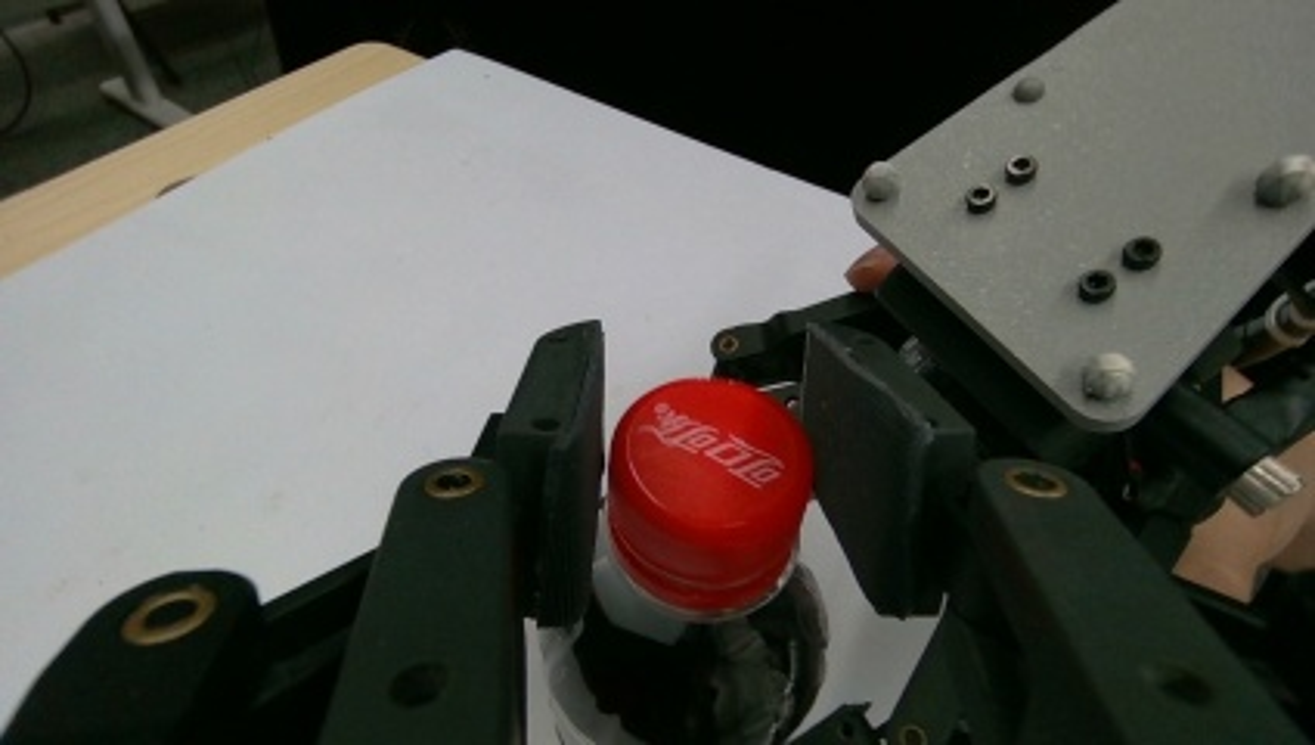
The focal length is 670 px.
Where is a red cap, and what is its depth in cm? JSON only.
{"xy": [708, 473], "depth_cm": 9.6}
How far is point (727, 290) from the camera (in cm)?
41.4
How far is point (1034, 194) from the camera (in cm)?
11.4
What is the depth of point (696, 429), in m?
0.101
